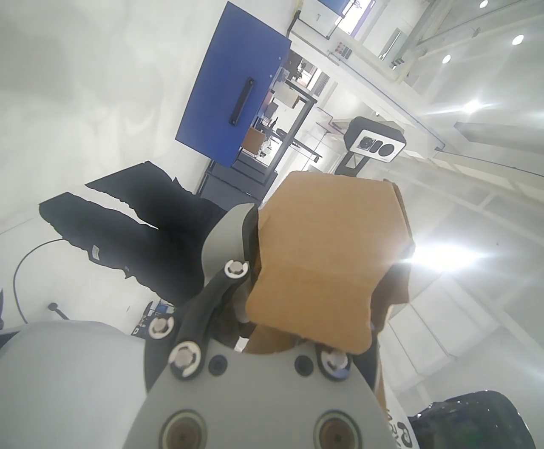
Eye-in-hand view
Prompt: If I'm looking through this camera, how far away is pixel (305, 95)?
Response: About 1.54 metres from the camera.

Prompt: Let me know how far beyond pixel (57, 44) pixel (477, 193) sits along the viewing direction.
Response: It's 4.80 metres farther away.

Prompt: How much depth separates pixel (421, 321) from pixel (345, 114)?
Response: Looks like 2.18 metres.

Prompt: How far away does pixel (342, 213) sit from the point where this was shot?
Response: I'd estimate 0.11 metres.

